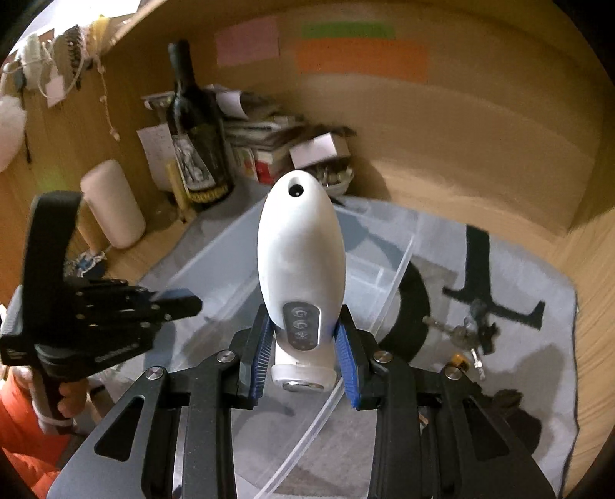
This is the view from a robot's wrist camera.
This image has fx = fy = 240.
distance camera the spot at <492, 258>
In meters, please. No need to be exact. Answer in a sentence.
From the lens, the spot at <492, 258> is about 0.25 m away.
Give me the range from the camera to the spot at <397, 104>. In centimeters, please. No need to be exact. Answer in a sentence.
The spot at <397, 104> appears at a camera distance of 28 cm.
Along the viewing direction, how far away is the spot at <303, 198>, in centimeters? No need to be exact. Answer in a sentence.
The depth of the spot at <303, 198> is 8 cm.
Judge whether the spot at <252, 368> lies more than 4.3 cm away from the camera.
Yes.
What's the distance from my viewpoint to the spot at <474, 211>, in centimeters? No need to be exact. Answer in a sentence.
The spot at <474, 211> lies at roughly 31 cm from the camera.
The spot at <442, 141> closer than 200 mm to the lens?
No.
